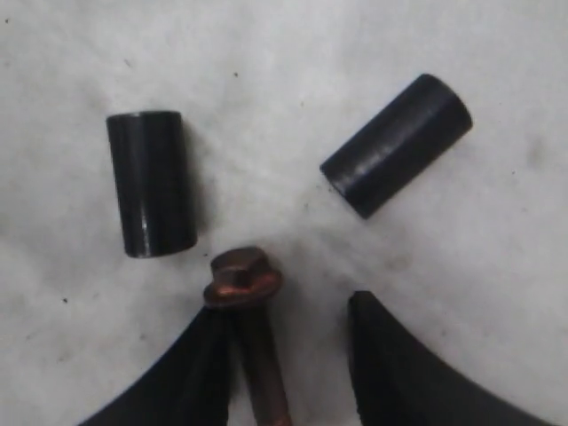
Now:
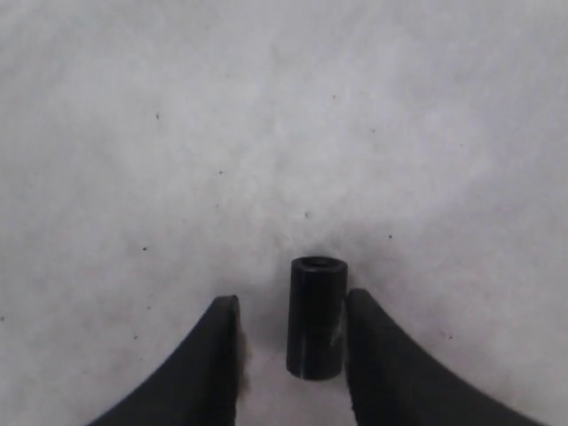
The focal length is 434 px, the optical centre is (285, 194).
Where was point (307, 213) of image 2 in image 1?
[128, 61]
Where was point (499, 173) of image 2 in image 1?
out of view
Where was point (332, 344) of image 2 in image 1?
on the gripper
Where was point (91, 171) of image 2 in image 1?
out of view
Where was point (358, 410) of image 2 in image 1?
on the gripper
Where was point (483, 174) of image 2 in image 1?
out of view
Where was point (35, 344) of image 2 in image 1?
out of view
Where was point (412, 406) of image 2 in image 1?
on the gripper
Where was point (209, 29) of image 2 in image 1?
out of view
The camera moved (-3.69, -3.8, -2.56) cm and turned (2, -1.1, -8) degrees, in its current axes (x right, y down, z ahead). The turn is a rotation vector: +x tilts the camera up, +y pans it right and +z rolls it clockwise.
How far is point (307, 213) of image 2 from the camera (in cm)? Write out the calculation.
Same point in image 1: (128, 61)
Lens distortion: small
Corrected for the turn = (128, 61) rotated by (-2, 1.1, 8) degrees = (158, 59)
Shift in y = 59 - 213 = -154 px
Pixels from centre = 59 - 194 = -135 px
Depth = (focal length * move down - pixels from centre * move ahead) / shift = (434 * (-3.8) - (-135) * (-2.56)) / (-154) = (-1649.2 - 345.6) / (-154) = -1994.8 / (-154) = 13.0 cm
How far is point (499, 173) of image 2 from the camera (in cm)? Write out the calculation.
Same point in image 1: out of view, so can't triangulate
Depth ~ 12.6 cm
